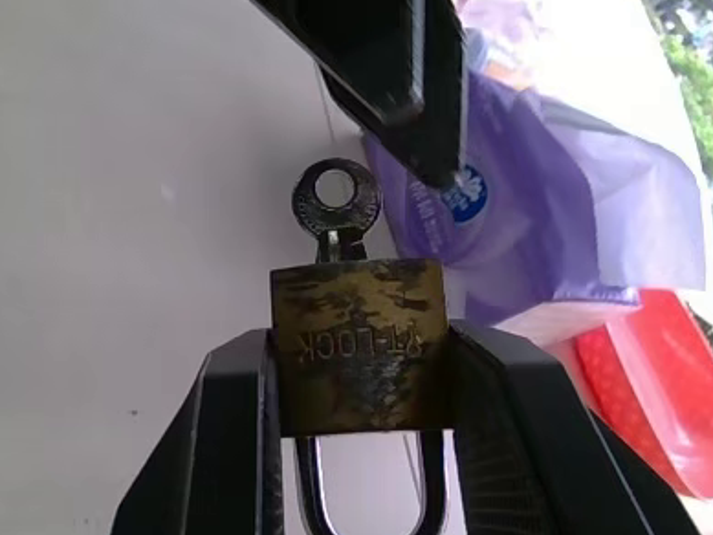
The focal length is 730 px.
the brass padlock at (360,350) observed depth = 9.7 cm
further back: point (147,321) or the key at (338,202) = point (147,321)
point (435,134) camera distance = 12.1 cm
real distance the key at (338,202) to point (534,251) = 19.9 cm
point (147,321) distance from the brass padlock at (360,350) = 14.4 cm
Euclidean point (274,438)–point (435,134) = 6.2 cm
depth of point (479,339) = 9.2 cm
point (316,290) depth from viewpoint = 9.8 cm
